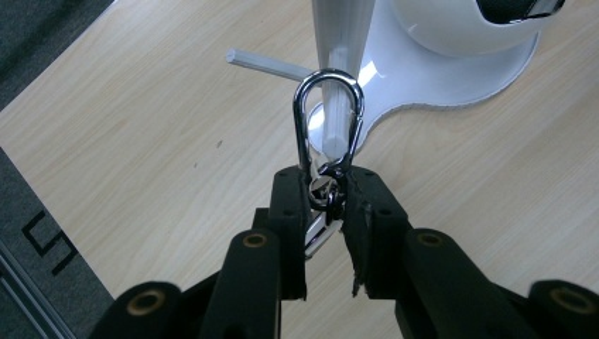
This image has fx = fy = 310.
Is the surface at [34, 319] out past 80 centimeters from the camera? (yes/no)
Yes.
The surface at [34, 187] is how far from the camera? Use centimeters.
About 34.5 centimeters.
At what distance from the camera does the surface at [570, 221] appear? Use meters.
About 0.276 meters.
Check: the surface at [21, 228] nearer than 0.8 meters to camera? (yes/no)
No.
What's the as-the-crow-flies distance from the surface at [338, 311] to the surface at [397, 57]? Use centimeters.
About 25.0 centimeters.
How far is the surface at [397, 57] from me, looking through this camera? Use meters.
About 0.295 meters.
